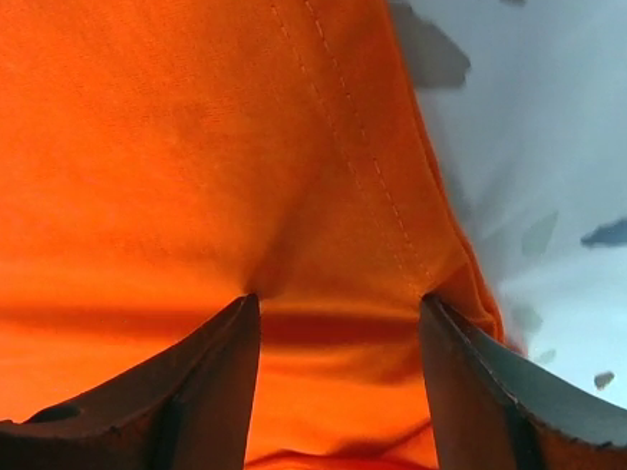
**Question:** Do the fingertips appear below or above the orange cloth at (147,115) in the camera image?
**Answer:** The fingertips appear below the orange cloth at (147,115) in the camera image.

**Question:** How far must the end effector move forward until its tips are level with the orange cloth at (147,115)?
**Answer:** 10 millimetres along the approach axis.

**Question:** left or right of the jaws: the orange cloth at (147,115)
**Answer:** For the orange cloth at (147,115), it's left.

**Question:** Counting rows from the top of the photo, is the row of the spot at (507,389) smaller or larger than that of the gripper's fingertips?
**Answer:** The row number is larger for the spot at (507,389).

